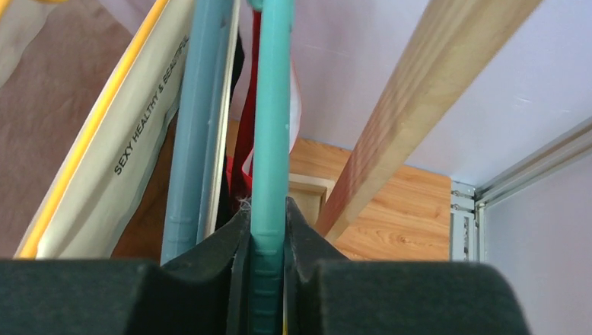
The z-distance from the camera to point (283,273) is 3.9 inches.
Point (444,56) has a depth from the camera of 5.1 inches.
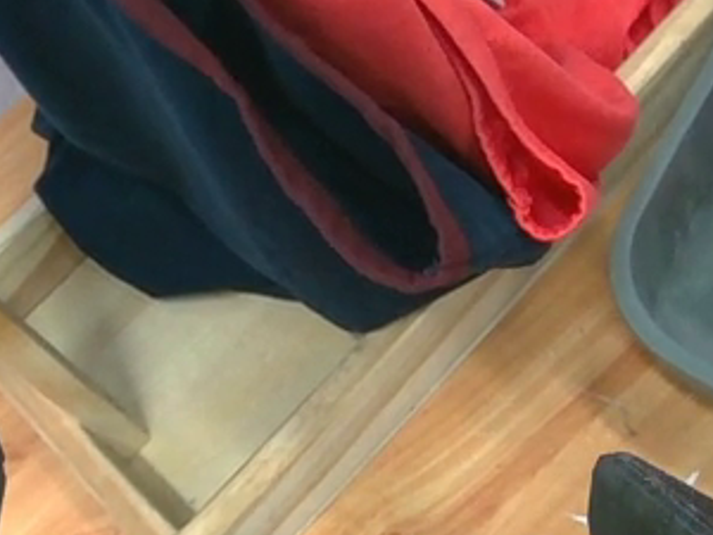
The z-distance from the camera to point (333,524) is 17.9 inches.
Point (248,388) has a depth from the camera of 19.9 inches.
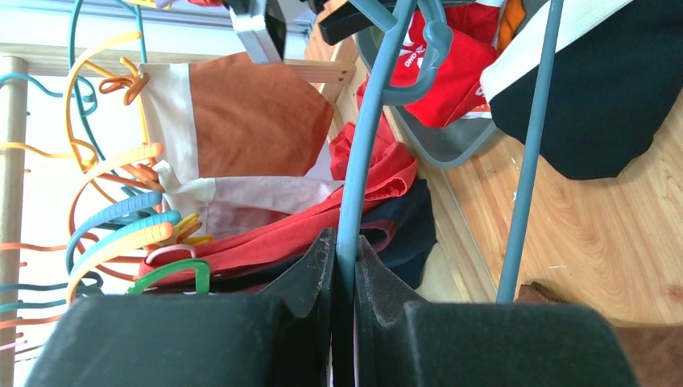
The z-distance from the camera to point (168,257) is 11.8 inches.
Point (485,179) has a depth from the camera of 18.4 inches.
